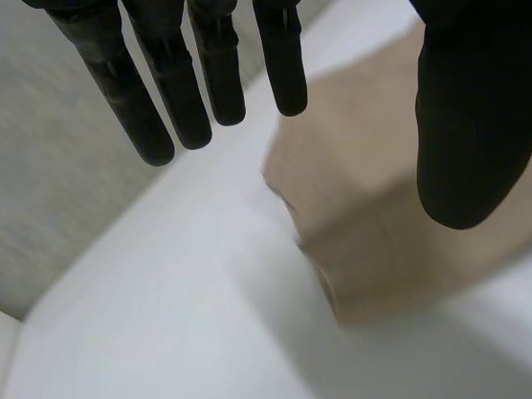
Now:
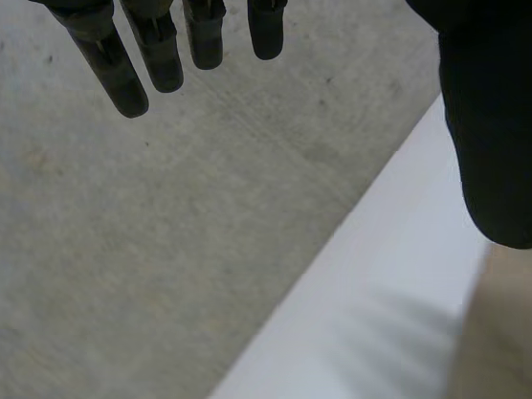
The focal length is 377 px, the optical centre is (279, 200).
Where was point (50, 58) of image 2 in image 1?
out of view
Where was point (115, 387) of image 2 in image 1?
[12, 216]
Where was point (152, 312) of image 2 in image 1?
[50, 153]
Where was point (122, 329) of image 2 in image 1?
[19, 165]
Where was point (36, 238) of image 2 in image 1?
out of view
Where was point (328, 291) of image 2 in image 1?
[217, 150]
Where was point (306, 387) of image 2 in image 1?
[187, 217]
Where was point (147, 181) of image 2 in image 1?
[45, 20]
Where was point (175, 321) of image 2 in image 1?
[73, 164]
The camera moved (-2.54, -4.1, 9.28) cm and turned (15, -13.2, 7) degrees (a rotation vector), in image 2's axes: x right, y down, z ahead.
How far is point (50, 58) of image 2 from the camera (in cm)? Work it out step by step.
In image 1: out of view, so can't triangulate
Depth by eye ≈ 52.3 cm
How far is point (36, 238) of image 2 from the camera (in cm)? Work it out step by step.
In image 1: out of view, so can't triangulate
Depth by eye ≈ 51.4 cm
